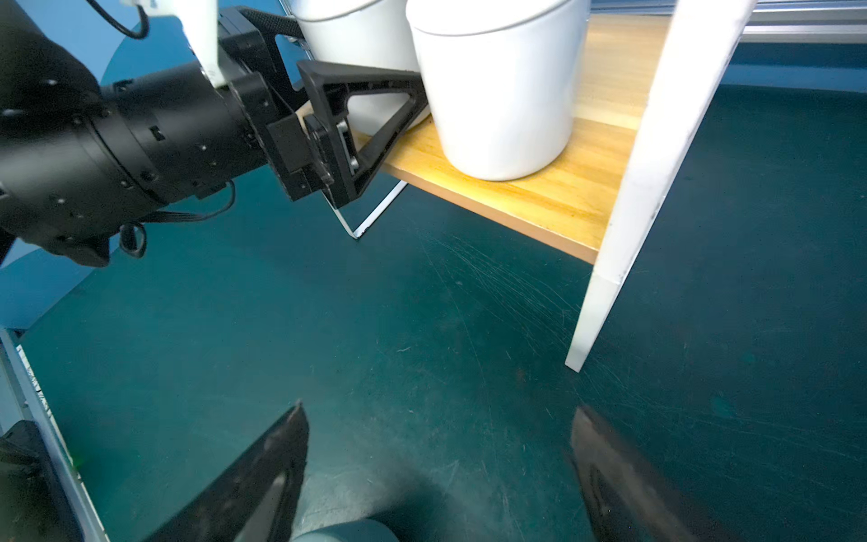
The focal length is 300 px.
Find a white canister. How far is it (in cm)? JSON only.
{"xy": [498, 51], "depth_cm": 11.8}
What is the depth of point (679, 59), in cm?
6.8
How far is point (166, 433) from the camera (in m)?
0.316
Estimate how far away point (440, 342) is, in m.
0.301
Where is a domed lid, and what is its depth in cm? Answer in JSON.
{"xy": [447, 17], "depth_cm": 11.8}
